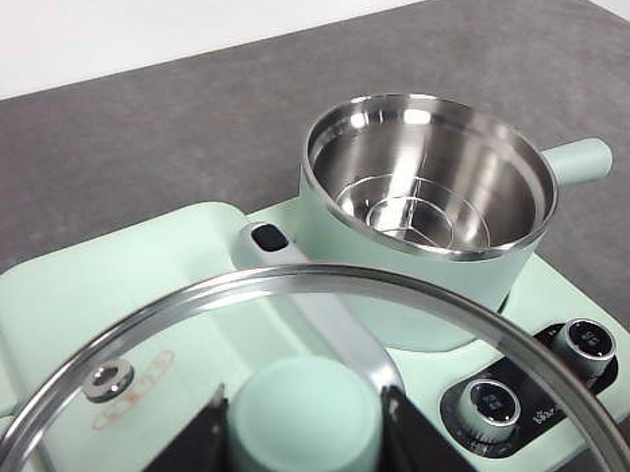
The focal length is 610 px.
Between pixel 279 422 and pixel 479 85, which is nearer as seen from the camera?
pixel 279 422

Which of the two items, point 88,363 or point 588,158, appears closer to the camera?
point 88,363

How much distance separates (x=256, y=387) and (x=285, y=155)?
0.500m

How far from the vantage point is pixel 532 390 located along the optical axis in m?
0.362

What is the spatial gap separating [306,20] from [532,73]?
0.941 ft

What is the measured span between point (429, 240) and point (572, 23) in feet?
1.995

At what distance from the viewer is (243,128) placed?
24.67 inches

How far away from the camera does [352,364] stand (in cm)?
29.3

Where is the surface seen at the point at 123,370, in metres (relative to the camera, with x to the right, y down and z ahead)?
(-0.101, 0.071, 0.320)

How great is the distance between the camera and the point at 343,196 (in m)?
0.435

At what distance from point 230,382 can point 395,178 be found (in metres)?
0.207

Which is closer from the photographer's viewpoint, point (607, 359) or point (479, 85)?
point (607, 359)

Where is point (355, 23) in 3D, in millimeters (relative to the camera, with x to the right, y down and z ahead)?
(53, -277, 818)

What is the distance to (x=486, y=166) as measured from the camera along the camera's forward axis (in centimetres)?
43.6

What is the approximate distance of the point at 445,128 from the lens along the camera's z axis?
0.441m

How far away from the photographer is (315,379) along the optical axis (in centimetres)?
11.5

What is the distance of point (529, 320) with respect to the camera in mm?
409

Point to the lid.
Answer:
(134, 358)
